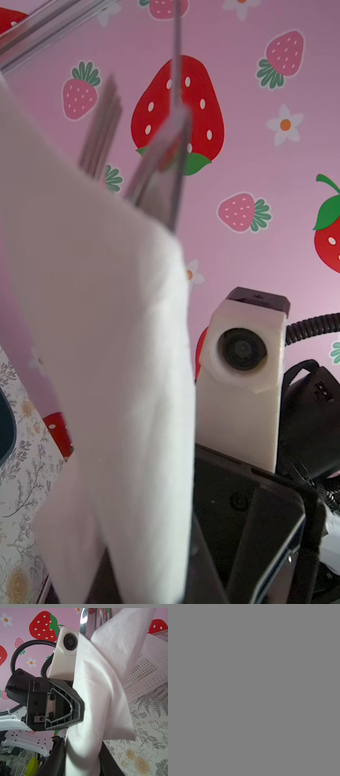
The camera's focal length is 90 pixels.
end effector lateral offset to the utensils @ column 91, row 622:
1 centimetre right
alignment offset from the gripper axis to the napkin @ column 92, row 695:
1 centimetre right, 5 centimetres up
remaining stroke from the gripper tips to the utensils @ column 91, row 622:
3 centimetres
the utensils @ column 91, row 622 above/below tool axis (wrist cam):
10 centimetres up
